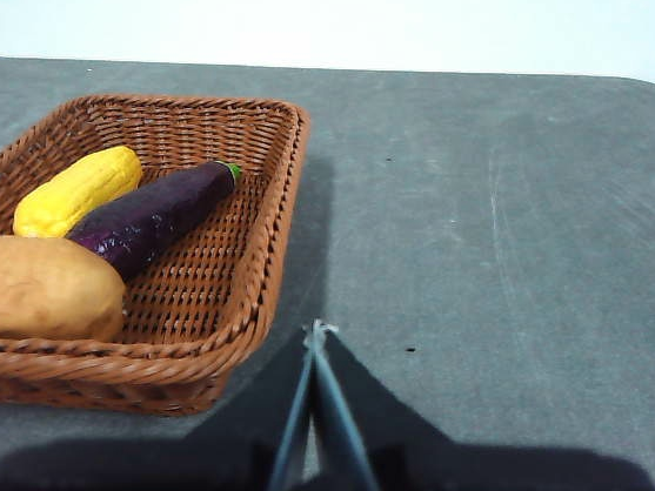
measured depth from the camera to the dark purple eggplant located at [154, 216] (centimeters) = 30.9
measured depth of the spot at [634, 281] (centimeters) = 35.0
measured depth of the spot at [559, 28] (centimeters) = 67.6
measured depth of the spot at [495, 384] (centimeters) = 27.6
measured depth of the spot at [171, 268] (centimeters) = 32.5
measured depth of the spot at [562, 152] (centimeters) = 51.2
